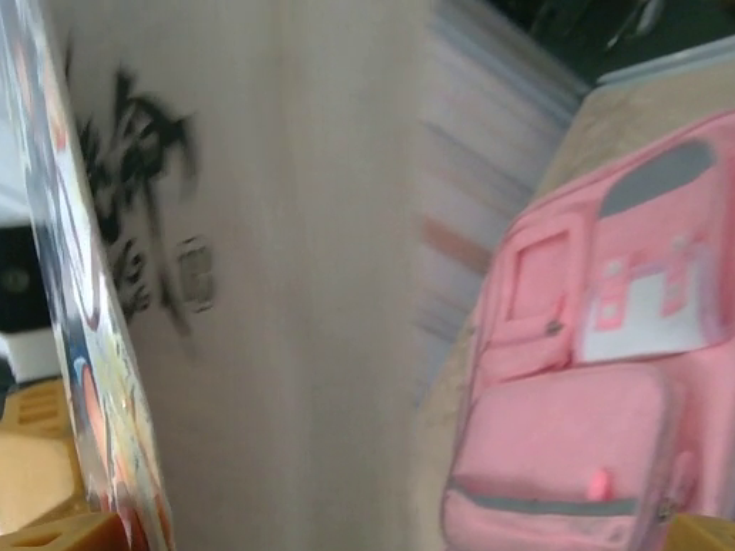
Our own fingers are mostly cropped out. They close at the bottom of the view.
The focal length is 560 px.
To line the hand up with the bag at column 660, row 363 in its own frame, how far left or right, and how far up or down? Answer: 16.5 cm to the right, 9.8 cm down.
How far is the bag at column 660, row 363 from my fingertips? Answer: 30.5 cm.
